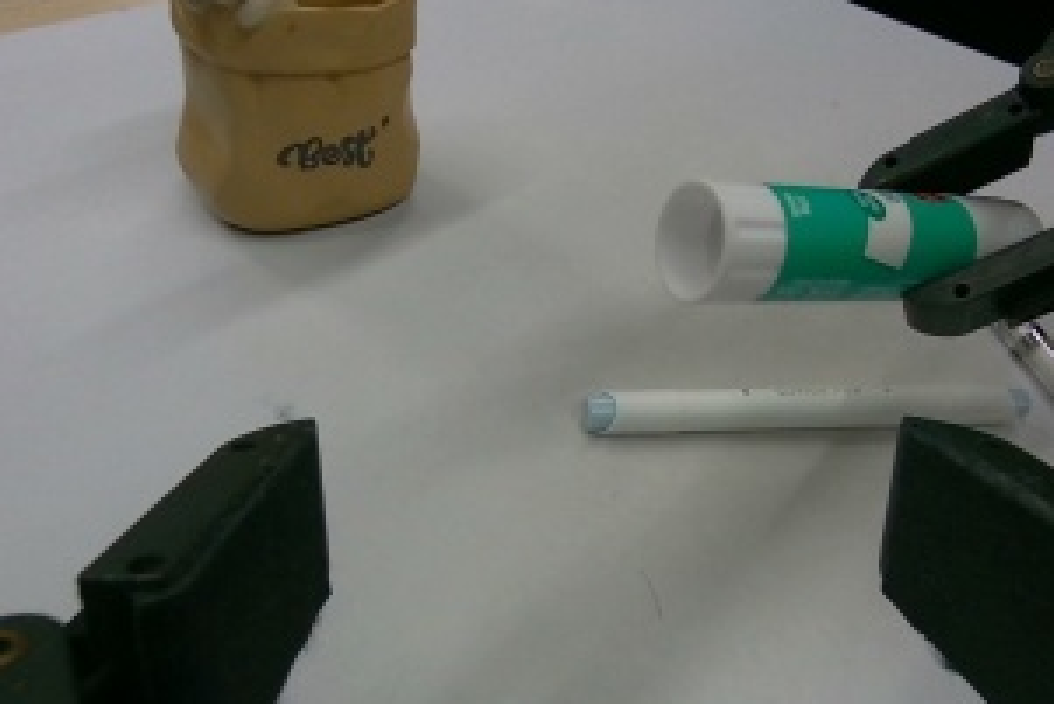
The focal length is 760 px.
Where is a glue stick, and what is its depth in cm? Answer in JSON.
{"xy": [824, 243], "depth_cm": 14.9}
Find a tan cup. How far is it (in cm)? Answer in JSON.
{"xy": [295, 103], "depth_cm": 23.4}
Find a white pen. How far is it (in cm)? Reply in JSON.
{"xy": [800, 408], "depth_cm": 22.7}
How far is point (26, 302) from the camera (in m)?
0.232
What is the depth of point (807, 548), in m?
0.205
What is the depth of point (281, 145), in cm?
24.1
